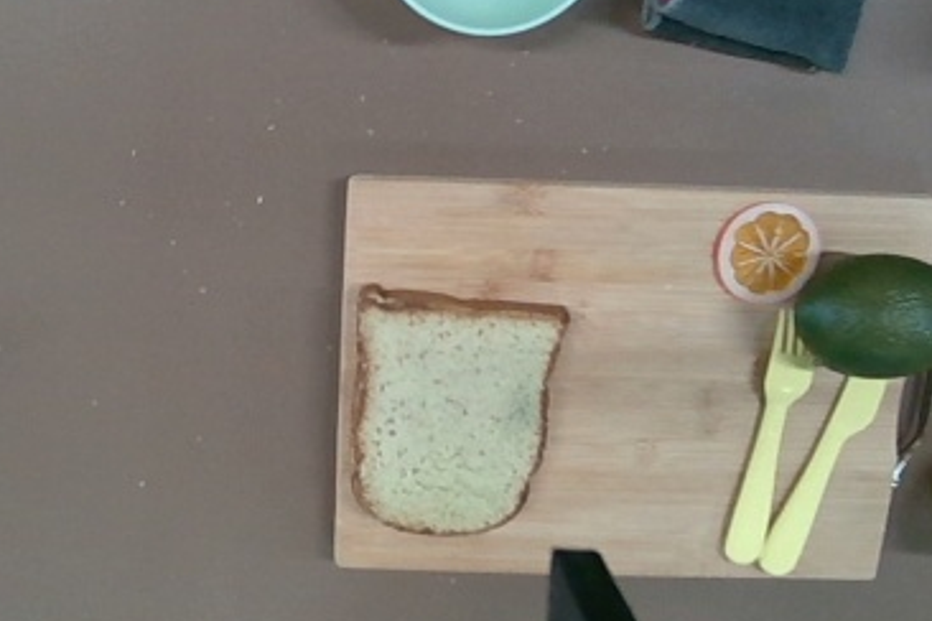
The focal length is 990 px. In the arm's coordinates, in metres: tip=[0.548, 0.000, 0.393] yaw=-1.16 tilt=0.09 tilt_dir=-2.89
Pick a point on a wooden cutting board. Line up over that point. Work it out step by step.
Wooden cutting board: pixel (658, 380)
Spot straight below the gripper: (315, 177)
Offset right in the picture ≈ 0.194 m
Offset up in the picture ≈ -0.118 m
Picture right, in the arm's axes = (cos(yaw), sin(yaw)) = (cos(-1.16), sin(-1.16)) = (0.399, -0.917)
Picture up, in the arm's axes = (-sin(yaw), cos(yaw)) = (0.917, 0.399)
Move = offset right * picture right + offset up * picture up = 0.194 * (0.399, -0.917) + (-0.118) * (0.917, 0.399) = (-0.031, -0.225) m
New position = tip + move = (0.548, 0.000) + (-0.031, -0.225) = (0.517, -0.225) m
Length of the move = sqrt((-0.031)^2 + (-0.225)^2) = 0.227 m
Already lined up (within 0.02 m)? 0.227 >= 0.02, so no
